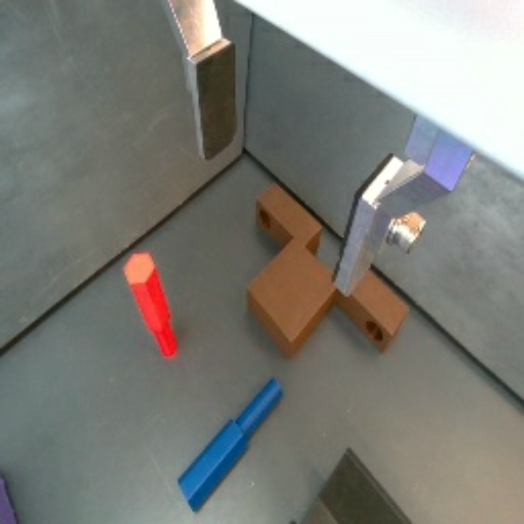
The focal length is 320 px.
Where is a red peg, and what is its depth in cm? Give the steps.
Location: (140, 271)
Edges: (139, 310), (166, 301)
Size in pixels = sqrt((166 - 139)^2 + (310 - 301)^2) = 28 px
Real size: about 2.1 cm
Distance from the camera = focal length * real size / size in pixels = 320 * 2.1 / 28 = 24.0 cm
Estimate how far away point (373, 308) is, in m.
0.301
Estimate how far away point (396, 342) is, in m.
0.318
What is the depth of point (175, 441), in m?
0.275
